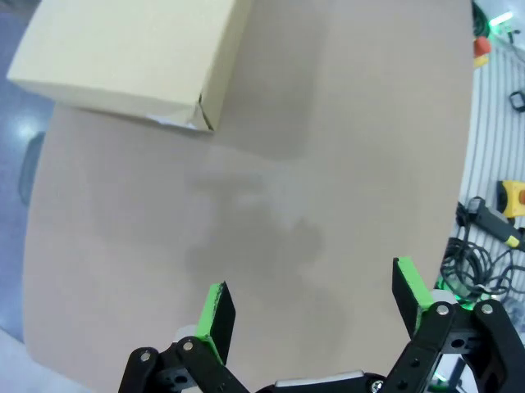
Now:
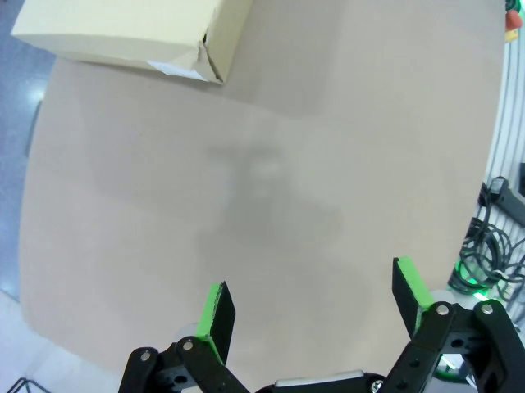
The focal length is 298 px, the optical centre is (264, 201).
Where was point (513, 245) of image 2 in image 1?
[494, 260]
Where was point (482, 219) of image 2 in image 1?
[462, 238]
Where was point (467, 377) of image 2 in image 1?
[457, 386]
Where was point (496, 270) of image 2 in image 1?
[478, 285]
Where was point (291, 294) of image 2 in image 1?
[283, 320]
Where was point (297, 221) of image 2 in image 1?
[285, 254]
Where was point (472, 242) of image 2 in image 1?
[453, 261]
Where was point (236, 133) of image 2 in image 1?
[227, 176]
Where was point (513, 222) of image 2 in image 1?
[492, 238]
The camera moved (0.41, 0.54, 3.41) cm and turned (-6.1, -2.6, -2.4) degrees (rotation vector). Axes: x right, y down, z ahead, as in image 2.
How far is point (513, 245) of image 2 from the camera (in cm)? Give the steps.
In image 1: (494, 260)
Lens distortion: too large to triangulate
Estimated depth: about 47.8 cm
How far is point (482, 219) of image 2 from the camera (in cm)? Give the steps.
In image 1: (462, 238)
Lens distortion: too large to triangulate
Estimated depth: about 47.2 cm
